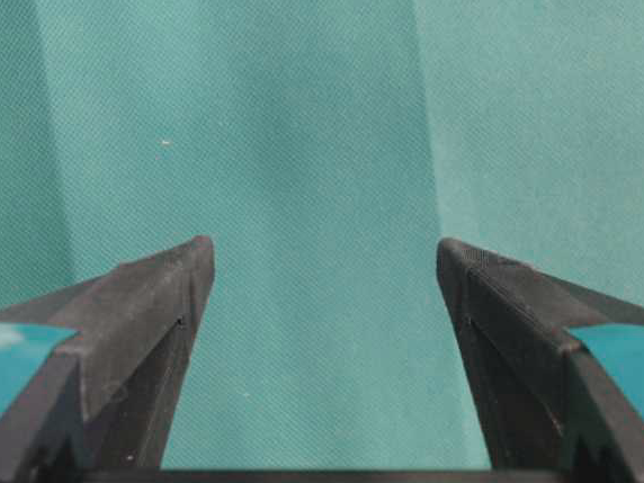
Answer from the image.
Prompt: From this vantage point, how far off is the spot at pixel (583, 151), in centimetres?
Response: Looks like 23.6 cm.

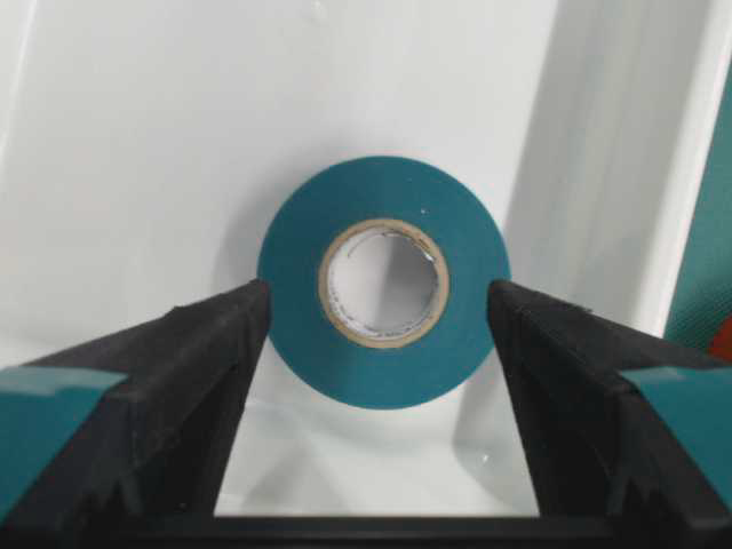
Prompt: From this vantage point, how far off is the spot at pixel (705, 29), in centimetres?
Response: Looks like 18.1 cm.

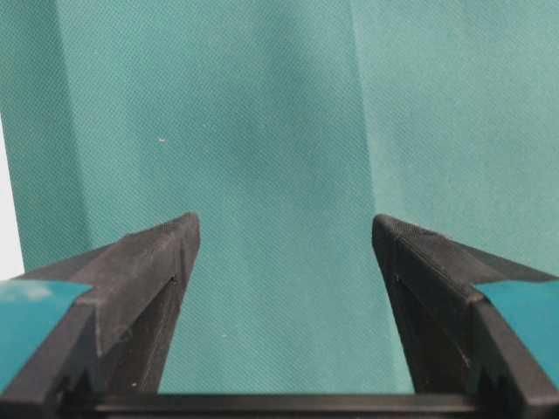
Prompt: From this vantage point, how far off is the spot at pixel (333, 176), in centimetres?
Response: Looks like 23.5 cm.

